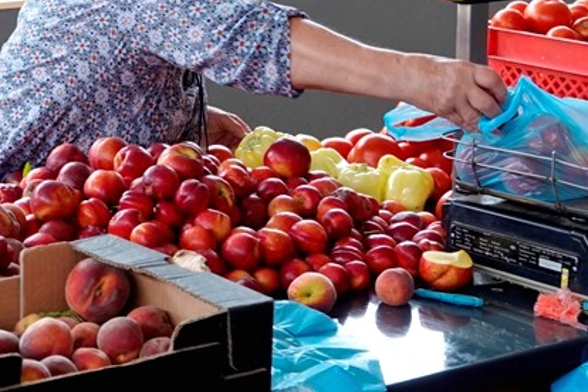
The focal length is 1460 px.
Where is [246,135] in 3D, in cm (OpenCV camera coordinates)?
(-9, -12, 279)

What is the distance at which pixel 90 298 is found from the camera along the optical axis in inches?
60.0

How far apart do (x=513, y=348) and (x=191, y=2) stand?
800 mm

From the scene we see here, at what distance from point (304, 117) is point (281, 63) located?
3100 mm

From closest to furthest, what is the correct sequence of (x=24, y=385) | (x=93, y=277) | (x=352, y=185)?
1. (x=24, y=385)
2. (x=93, y=277)
3. (x=352, y=185)

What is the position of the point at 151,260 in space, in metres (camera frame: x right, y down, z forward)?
(-0.15, 0.07, 1.56)

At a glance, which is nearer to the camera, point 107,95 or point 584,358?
point 584,358

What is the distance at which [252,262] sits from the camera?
1882 millimetres

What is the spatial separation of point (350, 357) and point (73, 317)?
333 mm

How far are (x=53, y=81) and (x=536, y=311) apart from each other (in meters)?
1.00

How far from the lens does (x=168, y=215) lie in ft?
6.27

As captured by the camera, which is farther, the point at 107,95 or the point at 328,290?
the point at 107,95

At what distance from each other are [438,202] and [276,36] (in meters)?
0.46

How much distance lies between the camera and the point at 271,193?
206 cm

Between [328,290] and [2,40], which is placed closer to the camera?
[328,290]

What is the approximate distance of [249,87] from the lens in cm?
219

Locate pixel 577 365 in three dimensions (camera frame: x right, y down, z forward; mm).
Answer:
(358, 214, 1897)

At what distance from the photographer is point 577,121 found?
2.05 metres

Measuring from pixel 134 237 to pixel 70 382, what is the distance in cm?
54

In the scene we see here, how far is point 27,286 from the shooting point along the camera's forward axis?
156cm

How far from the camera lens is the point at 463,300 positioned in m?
1.98

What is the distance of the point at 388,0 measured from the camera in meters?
5.36

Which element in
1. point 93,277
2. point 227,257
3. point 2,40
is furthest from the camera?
point 2,40
